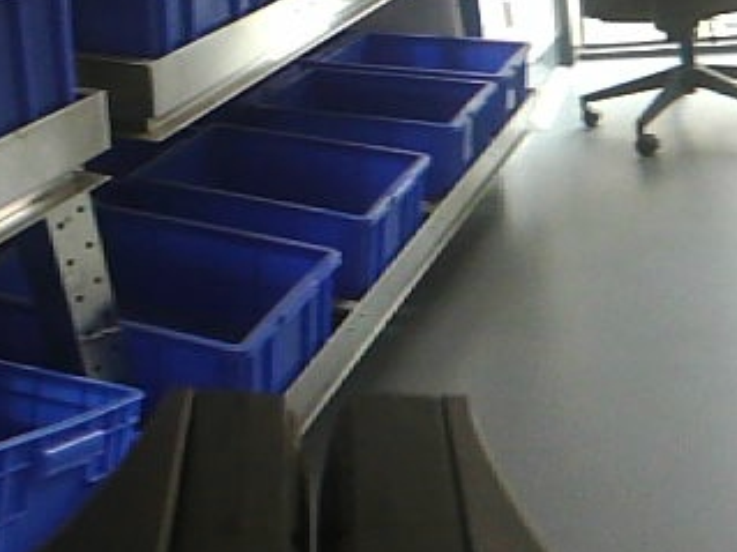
Query: Compared to the spot at pixel x=391, y=167, how much farther from the lens is the spot at pixel x=685, y=54 (feet)? Number only.
Result: 4
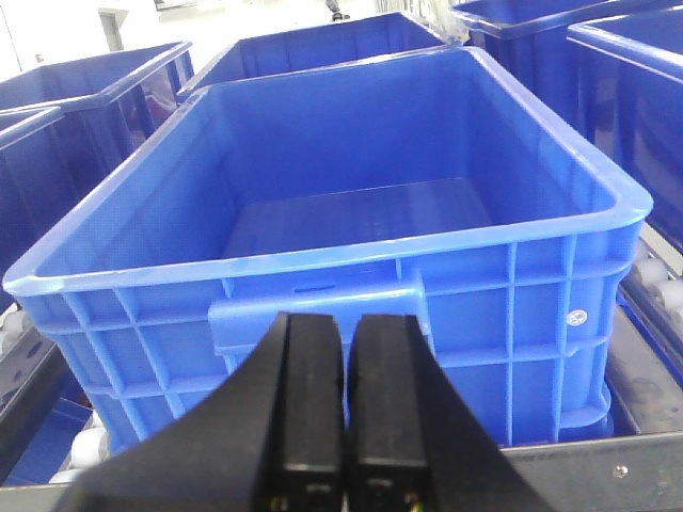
Query: Compared to the spot at pixel x=367, y=420, how much farther from the lens is the spot at pixel x=58, y=211 (feet)? Number only.
Result: 2
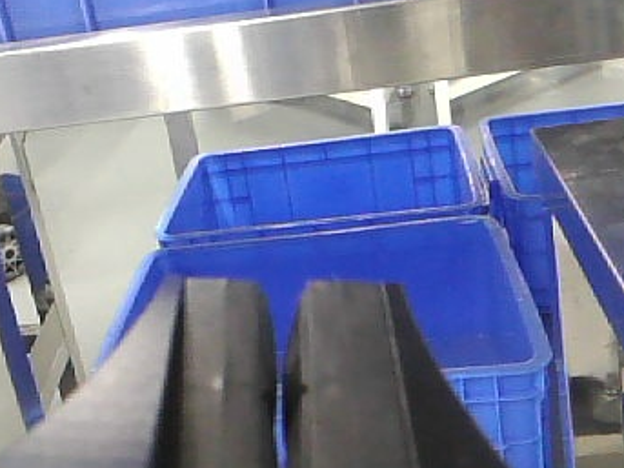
Query: Compared to the spot at pixel x=541, y=343, how much farther from the lens is the spot at pixel x=439, y=290 (feet)? Number only.
Result: 1
